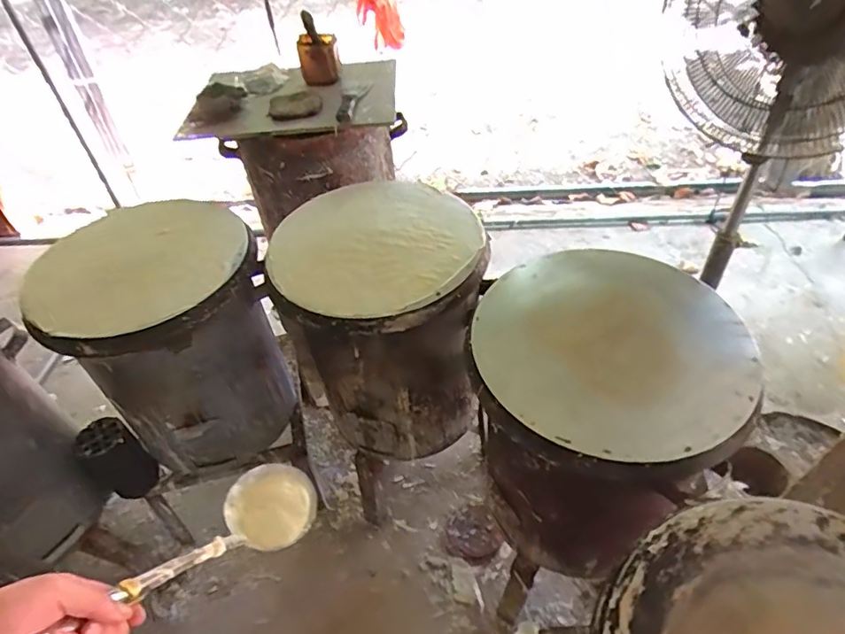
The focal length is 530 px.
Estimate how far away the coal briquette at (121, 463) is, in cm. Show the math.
Opposite edges: (85, 426), (145, 495)
Real span ~ 19.4 cm
Span in pixels = sqrt((145 - 85)**2 + (495 - 426)**2) = 91 px
Distance from the camera = focal length * real span / span in pixels = 530 * 19.4 / 91 = 113.0 cm
